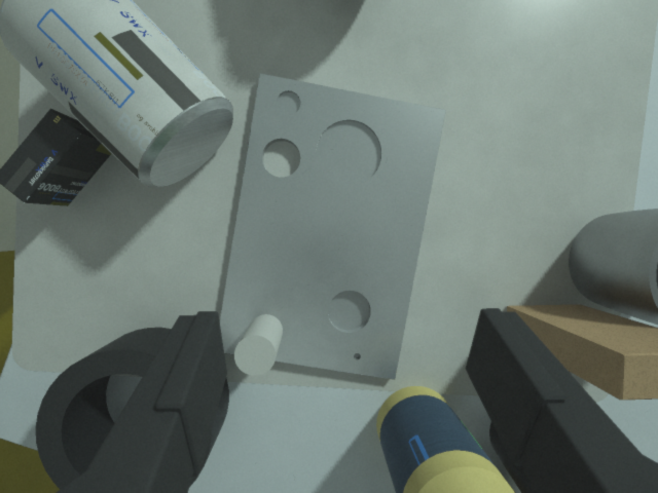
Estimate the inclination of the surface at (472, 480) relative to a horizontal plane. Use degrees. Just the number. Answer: 57
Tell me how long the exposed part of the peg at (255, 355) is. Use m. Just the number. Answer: 0.050
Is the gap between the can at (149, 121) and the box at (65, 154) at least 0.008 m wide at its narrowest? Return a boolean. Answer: false
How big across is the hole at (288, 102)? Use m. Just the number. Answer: 0.017
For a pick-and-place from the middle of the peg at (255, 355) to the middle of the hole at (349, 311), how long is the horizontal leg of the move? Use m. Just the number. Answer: 0.063
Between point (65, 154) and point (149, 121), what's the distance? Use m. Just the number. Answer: 0.075
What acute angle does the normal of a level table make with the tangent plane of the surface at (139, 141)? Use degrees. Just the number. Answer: 66
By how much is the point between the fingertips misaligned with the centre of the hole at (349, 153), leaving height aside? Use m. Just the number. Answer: 0.084
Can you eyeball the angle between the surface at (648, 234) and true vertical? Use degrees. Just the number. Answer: 0
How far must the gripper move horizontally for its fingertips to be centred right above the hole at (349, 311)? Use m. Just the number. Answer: 0.037
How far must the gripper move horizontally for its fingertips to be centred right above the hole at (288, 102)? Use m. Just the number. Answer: 0.121
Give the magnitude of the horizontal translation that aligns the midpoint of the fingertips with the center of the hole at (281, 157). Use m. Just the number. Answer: 0.086
